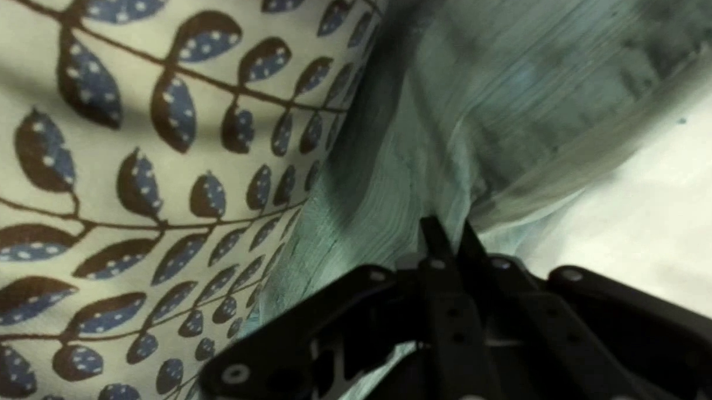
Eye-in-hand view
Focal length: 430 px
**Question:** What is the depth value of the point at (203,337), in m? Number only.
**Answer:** 0.174

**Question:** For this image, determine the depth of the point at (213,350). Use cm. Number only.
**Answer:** 18.4

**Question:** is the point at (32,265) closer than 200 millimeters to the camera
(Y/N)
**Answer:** Y

